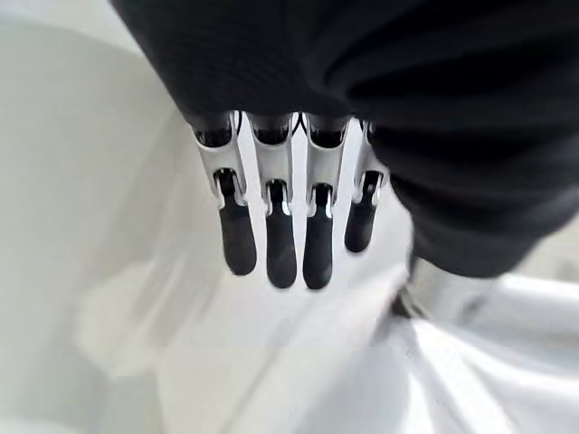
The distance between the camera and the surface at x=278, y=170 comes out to 131 mm.
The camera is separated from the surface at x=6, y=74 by 199 mm.
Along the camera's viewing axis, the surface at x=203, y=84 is 73 mm out.
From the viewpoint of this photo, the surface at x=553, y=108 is 50 mm away.
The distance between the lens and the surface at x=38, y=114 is 204 mm.
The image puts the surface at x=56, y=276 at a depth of 202 mm.
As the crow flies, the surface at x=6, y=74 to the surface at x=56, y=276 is 149 mm.
